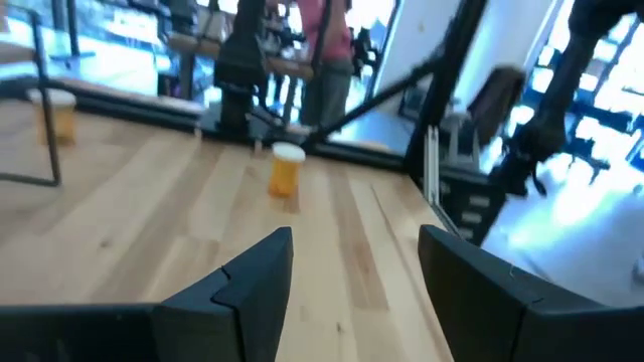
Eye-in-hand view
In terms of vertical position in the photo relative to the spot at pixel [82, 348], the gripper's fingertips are further up.
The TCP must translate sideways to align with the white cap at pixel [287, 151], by 0.064 meters to the left.
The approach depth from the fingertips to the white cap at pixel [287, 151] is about 0.343 meters.
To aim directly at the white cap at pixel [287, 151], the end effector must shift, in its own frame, down.
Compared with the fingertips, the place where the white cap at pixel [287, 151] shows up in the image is higher.
